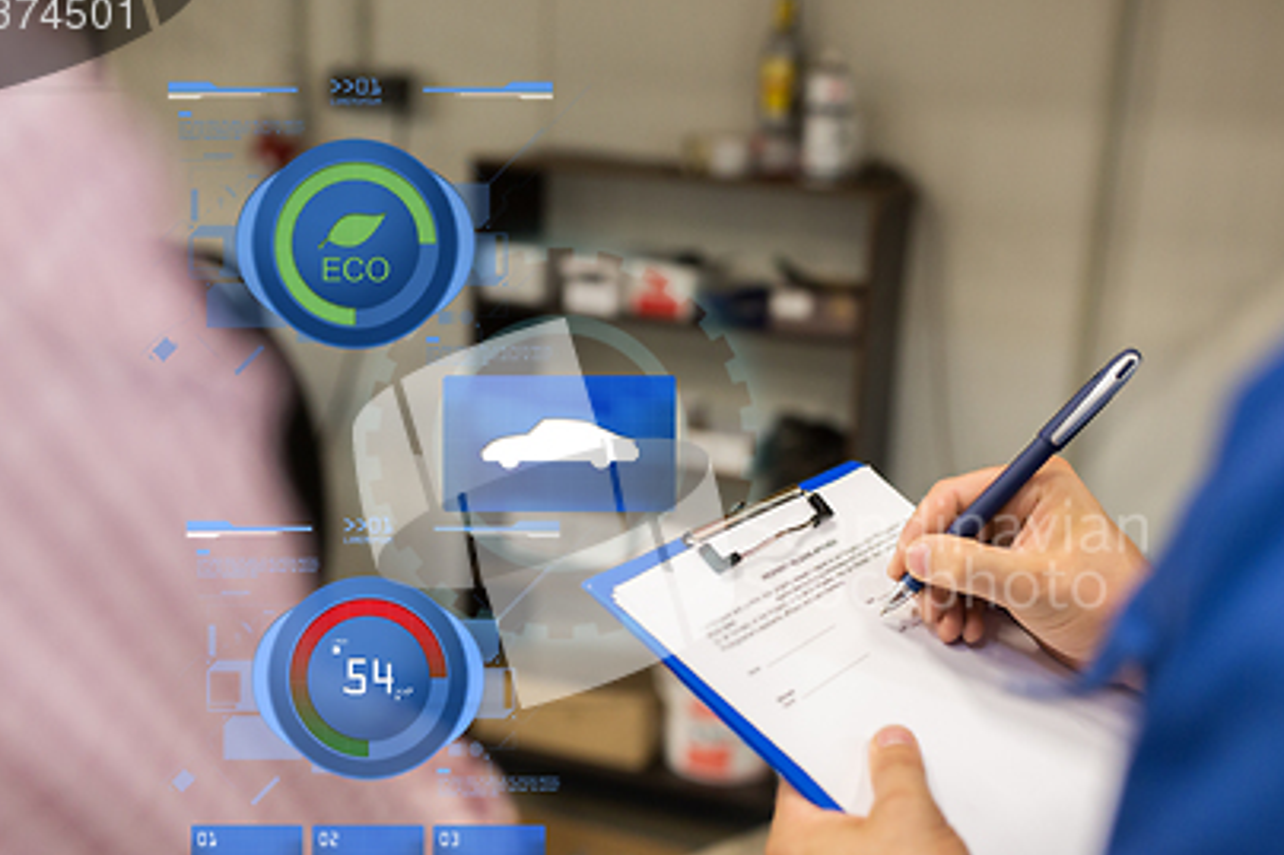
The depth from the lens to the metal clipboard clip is 26.0 in.
